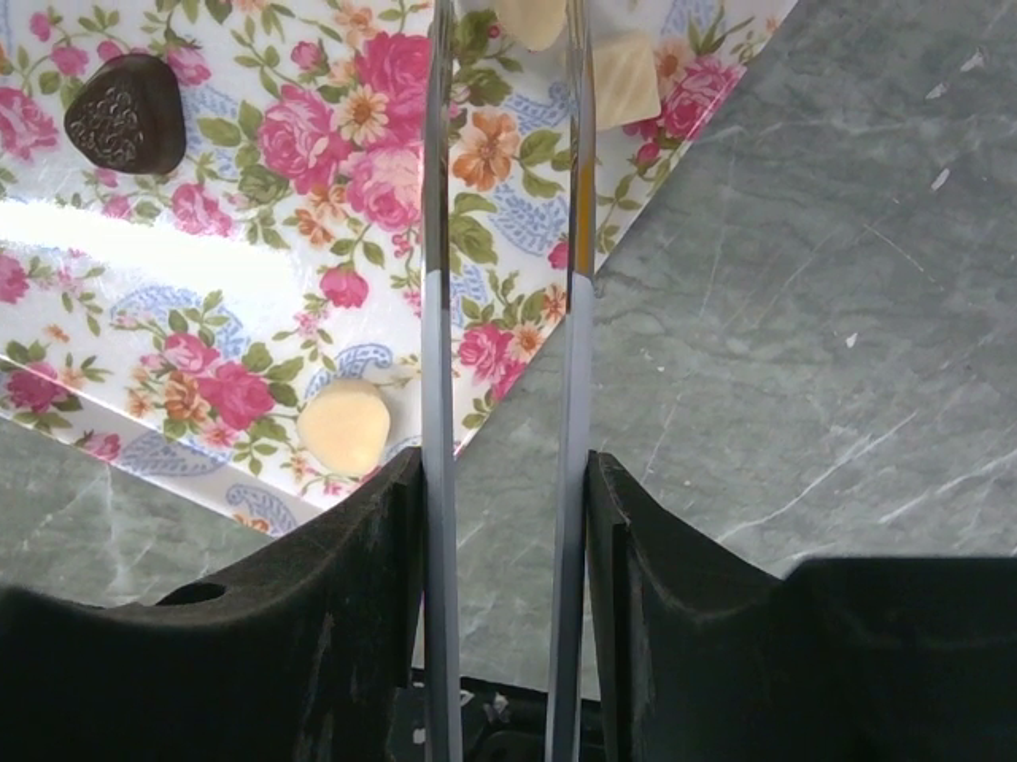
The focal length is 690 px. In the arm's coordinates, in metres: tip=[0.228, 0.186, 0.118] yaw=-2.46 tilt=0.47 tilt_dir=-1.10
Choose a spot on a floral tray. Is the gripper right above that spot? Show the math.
Floral tray: pixel (129, 308)
Going straight down, the gripper lands at: (491, 311)
Offset right in the image ≈ -0.122 m
Offset up in the image ≈ 0.007 m
Image right, in the arm's axes = (cos(yaw), sin(yaw)) = (cos(-2.46), sin(-2.46)) = (-0.777, -0.630)
Image up, in the arm's axes = (-sin(yaw), cos(yaw)) = (0.630, -0.777)
Move = offset right · image right + offset up · image up = -0.122 · (-0.777, -0.630) + 0.007 · (0.630, -0.777) = (0.099, 0.071) m
New position = tip + move = (0.228, 0.186) + (0.099, 0.071) = (0.327, 0.257) m
Length of the move = √(0.099² + 0.071²) = 0.122 m
Lined up (within 0.02 m)? 0.122 ≥ 0.02, so no
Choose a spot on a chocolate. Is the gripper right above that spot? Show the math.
Chocolate: pixel (124, 115)
Going straight down, the gripper lands at: (491, 311)
Offset right in the image ≈ -0.102 m
Offset up in the image ≈ 0.068 m
Image right, in the arm's axes = (cos(yaw), sin(yaw)) = (cos(-2.46), sin(-2.46)) = (-0.777, -0.630)
Image up, in the arm's axes = (-sin(yaw), cos(yaw)) = (0.630, -0.777)
Move = offset right · image right + offset up · image up = -0.102 · (-0.777, -0.630) + 0.068 · (0.630, -0.777) = (0.122, 0.011) m
New position = tip + move = (0.228, 0.186) + (0.122, 0.011) = (0.350, 0.197) m
Length of the move = √(0.122² + 0.011²) = 0.122 m
Lined up (within 0.02 m)? 0.122 ≥ 0.02, so no
